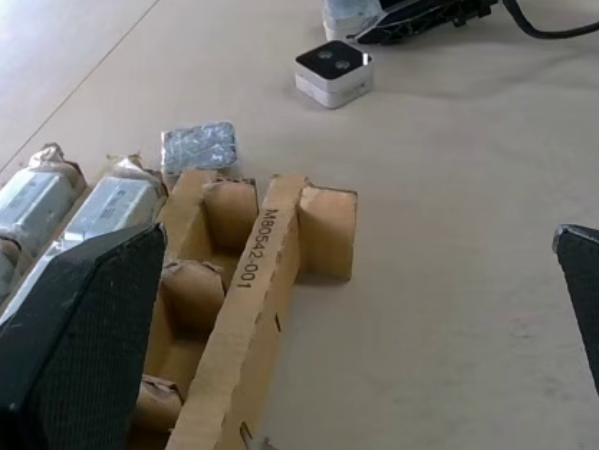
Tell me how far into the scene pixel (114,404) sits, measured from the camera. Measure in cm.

7.7 centimeters

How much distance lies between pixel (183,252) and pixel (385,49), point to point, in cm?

22.9 centimeters

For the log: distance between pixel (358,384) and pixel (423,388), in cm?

2.5 centimeters

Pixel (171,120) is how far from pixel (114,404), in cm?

29.8 centimeters

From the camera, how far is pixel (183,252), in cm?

23.9 centimeters

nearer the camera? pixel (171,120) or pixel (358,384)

pixel (358,384)

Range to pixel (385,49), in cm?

39.0 centimeters

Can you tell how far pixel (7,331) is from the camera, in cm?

6.5 centimeters

